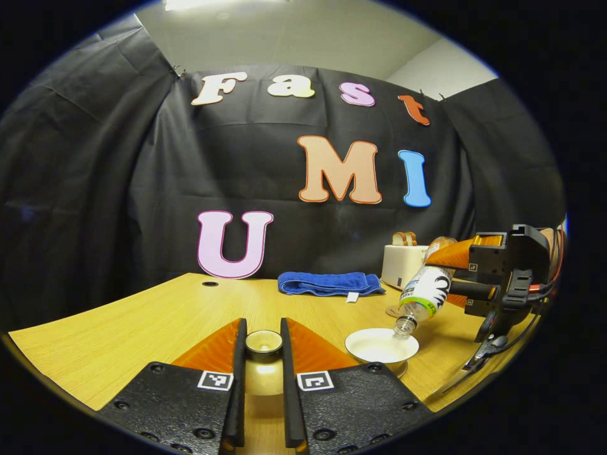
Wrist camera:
Question: How far away from the viewer does the white toaster located at column 403, row 264 sit?
a. 305 mm
b. 606 mm
c. 154 mm
d. 1202 mm
Answer: b. 606 mm

Question: So how far away from us is the spot at pixel column 391, row 200 in this picture?
a. 248 mm
b. 454 mm
c. 832 mm
Answer: c. 832 mm

Question: Find which of the spot at pixel column 296, row 292 and the wooden table located at column 126, row 335 lies farther from the camera.
a. the wooden table located at column 126, row 335
b. the spot at pixel column 296, row 292
Answer: b. the spot at pixel column 296, row 292

Question: how far past the spot at pixel column 116, row 186 is the spot at pixel column 302, row 145, depth-wise
a. 1438 mm
b. 700 mm
c. 340 mm
d. 2956 mm
Answer: c. 340 mm

Question: What's the range from the camera to the folded blue towel located at column 329, row 283?
a. 388 mm
b. 1028 mm
c. 631 mm
Answer: c. 631 mm

